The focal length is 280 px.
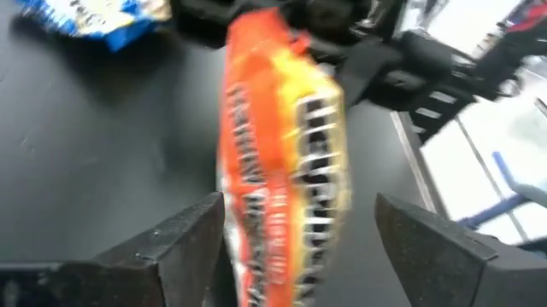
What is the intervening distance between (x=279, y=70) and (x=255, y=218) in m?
0.056

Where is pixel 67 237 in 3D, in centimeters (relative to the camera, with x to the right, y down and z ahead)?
(-11.2, 4.4, 14.8)

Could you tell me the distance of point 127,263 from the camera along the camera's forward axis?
0.056 m

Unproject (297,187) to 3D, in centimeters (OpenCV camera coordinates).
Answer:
(0.7, 1.1, 9.4)

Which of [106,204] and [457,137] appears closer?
[106,204]

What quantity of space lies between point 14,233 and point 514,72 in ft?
2.148

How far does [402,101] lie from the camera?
21.1 cm

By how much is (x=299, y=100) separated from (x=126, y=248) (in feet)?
0.204

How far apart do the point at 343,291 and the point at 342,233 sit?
0.141 feet

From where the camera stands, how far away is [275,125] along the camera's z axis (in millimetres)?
92

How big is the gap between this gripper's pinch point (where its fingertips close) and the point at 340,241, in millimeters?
114

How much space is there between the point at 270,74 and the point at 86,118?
0.171 m

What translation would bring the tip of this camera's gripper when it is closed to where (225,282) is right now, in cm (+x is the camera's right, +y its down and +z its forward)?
(-4.0, 5.5, 5.2)

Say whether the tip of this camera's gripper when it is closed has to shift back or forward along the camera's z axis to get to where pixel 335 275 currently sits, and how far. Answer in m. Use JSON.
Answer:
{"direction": "forward", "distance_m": 0.078}

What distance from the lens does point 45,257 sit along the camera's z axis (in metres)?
0.139

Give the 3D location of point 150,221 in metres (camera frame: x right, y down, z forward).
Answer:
(-0.077, 0.040, 0.169)

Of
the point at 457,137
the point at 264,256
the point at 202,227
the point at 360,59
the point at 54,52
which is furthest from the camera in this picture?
the point at 457,137

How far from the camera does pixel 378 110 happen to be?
0.351 m

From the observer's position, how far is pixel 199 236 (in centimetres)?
7.9

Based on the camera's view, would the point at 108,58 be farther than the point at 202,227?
Yes

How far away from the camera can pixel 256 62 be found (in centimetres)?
9.7

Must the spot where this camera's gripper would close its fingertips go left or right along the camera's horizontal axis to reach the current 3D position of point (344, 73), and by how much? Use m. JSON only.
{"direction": "right", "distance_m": 0.030}

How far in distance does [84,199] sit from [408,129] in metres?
0.339

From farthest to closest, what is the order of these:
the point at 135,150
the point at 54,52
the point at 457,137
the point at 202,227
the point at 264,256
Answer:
the point at 457,137, the point at 54,52, the point at 135,150, the point at 264,256, the point at 202,227

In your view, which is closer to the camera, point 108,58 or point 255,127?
point 255,127

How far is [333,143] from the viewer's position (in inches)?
3.60

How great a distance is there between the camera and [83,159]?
17.9cm
